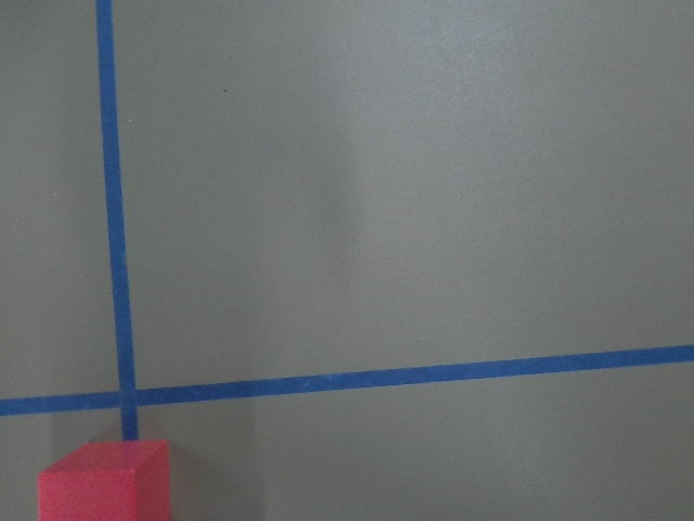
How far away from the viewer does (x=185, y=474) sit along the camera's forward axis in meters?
0.306

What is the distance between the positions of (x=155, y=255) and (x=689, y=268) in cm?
33.2

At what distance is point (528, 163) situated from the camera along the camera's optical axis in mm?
314

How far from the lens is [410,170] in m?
0.314

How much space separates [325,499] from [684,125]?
1.060 feet

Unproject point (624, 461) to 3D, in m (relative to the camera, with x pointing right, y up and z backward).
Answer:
(0.169, -0.124, -0.304)

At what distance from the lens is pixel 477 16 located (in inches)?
12.56

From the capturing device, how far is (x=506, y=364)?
0.308 m

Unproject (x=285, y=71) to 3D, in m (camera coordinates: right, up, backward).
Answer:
(-0.039, 0.119, -0.318)

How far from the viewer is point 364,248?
312 millimetres

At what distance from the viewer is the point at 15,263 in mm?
313

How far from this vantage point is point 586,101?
316mm

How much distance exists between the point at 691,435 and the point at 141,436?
0.337 m

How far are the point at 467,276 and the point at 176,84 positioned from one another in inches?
8.69

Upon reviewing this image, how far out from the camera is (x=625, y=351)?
307 mm

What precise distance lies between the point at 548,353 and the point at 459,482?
9.6 cm

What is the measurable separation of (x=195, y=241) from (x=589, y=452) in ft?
0.901

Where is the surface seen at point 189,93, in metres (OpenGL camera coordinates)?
(-0.100, 0.105, -0.318)
